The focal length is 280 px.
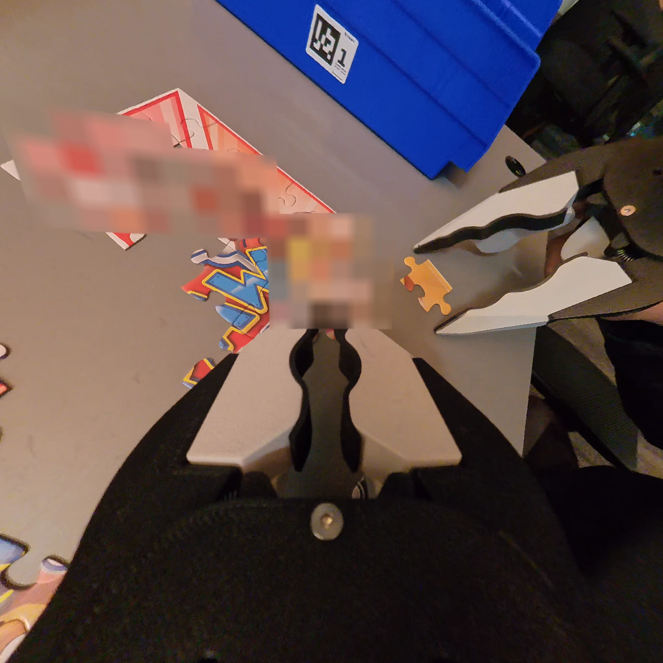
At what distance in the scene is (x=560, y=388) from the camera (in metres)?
0.323

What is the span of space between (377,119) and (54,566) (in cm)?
34.0

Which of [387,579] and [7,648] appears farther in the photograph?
[7,648]

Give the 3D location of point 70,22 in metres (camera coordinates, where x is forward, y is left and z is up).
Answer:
(0.178, 0.167, 0.197)

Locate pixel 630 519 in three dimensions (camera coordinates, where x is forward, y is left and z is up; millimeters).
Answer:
(210, -226, -142)

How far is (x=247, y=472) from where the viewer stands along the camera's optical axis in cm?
6.3

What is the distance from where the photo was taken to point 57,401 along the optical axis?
0.376 ft

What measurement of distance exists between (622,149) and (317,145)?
19.5 centimetres

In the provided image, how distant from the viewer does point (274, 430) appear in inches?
2.78

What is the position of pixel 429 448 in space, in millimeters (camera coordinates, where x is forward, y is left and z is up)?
(67, -24, -28)

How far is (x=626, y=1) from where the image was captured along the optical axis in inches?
52.56

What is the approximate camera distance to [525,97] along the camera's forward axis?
4.574 ft

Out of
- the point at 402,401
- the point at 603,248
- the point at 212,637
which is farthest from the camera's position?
the point at 603,248

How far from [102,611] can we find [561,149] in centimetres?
338.1

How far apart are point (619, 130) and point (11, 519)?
2076 millimetres

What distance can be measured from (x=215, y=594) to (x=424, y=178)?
0.311m

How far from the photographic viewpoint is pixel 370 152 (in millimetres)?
249

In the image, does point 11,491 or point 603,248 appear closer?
point 11,491

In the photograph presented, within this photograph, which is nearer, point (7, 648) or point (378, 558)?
point (378, 558)

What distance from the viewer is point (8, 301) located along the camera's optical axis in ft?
0.393

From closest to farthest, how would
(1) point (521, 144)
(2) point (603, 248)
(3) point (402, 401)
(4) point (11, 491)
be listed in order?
(3) point (402, 401)
(4) point (11, 491)
(2) point (603, 248)
(1) point (521, 144)

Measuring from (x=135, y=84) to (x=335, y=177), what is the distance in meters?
0.141

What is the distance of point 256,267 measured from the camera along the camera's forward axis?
0.554ft
